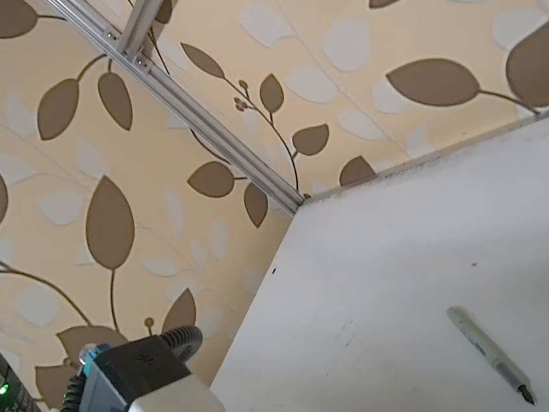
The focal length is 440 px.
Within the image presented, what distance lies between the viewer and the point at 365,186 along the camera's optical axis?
2.406 feet

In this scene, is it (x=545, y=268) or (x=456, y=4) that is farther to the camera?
(x=456, y=4)

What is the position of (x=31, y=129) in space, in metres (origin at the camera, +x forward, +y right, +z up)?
(0.750, -0.401, 0.113)

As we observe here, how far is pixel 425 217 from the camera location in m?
0.556

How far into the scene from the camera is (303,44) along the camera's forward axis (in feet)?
2.070

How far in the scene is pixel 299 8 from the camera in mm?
591

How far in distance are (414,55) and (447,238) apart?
0.213 m

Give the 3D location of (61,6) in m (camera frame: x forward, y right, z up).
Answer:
(0.798, -0.362, 0.311)

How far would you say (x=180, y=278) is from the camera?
2.744 feet

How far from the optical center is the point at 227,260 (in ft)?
2.940

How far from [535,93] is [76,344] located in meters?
0.746

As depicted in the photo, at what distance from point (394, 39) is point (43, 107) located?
0.573 meters

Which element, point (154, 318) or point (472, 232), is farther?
point (154, 318)

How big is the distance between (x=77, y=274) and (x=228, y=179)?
1.120ft

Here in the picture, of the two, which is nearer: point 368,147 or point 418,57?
point 418,57

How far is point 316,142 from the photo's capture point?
775mm

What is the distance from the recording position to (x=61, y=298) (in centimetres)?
72.5
